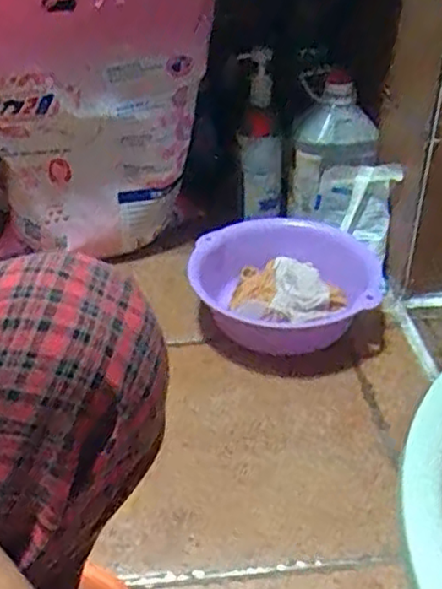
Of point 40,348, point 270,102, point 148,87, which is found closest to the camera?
point 40,348

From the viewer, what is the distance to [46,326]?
283 millimetres

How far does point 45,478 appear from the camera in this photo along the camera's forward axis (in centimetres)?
29.4

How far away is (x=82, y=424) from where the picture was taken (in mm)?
293

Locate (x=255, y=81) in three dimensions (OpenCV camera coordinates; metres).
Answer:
(0.054, -0.334, 1.039)

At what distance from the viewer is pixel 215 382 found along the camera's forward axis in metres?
0.821

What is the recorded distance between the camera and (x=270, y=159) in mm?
1016

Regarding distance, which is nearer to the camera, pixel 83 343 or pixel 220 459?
pixel 83 343

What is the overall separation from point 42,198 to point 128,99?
18.5cm

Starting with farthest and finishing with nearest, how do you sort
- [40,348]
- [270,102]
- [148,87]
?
1. [270,102]
2. [148,87]
3. [40,348]

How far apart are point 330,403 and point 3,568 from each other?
543 millimetres

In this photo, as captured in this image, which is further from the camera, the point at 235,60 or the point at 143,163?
the point at 235,60

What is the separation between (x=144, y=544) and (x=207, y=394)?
206 mm

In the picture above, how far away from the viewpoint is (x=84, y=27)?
80.4cm

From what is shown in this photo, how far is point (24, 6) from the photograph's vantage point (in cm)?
77.4

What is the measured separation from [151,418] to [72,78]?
24.35 inches

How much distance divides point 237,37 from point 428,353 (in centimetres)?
55.7

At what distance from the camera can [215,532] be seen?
660 mm

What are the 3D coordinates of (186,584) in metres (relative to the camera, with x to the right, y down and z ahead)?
(-0.032, 0.266, 0.618)

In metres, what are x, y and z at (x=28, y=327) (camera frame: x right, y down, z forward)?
(-0.083, 0.014, 0.283)

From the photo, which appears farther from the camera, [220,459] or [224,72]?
[224,72]

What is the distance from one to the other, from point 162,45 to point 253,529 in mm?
595

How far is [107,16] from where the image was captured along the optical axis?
0.820 m
